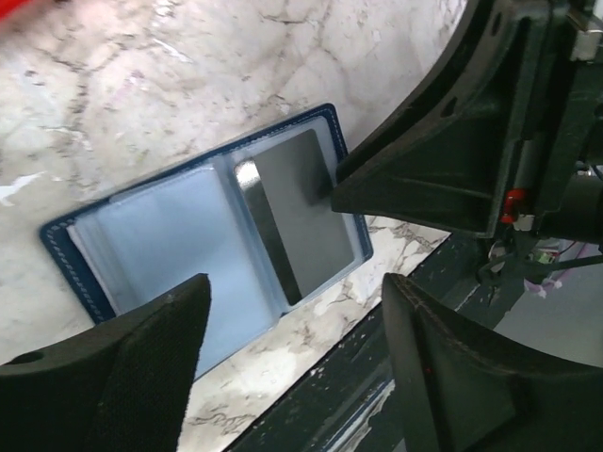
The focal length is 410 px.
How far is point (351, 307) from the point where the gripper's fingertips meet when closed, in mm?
136

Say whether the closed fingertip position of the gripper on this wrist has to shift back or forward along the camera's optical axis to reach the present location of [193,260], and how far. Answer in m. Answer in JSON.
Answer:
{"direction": "forward", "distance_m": 0.046}

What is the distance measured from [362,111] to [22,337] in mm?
210

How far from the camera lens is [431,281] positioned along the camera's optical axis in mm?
326

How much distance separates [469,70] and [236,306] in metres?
0.153

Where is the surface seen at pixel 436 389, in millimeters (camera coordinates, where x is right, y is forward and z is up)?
(29, 84, -34)

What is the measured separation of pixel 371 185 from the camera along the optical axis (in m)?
0.202

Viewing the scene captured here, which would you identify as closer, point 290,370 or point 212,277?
point 212,277

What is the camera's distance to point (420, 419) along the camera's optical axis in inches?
3.80

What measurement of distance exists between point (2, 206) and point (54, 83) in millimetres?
51

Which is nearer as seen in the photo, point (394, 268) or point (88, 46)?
point (88, 46)

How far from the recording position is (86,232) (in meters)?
0.172

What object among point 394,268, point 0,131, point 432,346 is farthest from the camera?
point 394,268

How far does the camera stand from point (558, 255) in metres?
0.421

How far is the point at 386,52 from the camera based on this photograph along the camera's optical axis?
0.848 ft

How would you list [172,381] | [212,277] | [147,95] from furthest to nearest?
1. [212,277]
2. [147,95]
3. [172,381]

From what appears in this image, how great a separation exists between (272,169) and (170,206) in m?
0.056

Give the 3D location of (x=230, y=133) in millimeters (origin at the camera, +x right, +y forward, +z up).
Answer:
(-35, 206, 46)

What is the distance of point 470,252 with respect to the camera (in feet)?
1.153

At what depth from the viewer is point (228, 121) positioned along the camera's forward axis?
0.205 m

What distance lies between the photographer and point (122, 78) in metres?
0.175

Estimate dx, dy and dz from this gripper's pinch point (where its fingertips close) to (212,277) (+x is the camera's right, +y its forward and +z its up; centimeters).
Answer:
(-4.2, 5.3, -0.5)

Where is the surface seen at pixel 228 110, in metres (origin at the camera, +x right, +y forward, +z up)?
(-0.036, 0.203, 0.057)

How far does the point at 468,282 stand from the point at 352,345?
138 mm

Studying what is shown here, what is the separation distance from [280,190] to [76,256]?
9.9 centimetres

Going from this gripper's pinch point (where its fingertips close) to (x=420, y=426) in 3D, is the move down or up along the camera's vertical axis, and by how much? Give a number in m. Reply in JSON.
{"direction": "down", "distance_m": 0.028}

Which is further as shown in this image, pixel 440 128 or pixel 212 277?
pixel 212 277
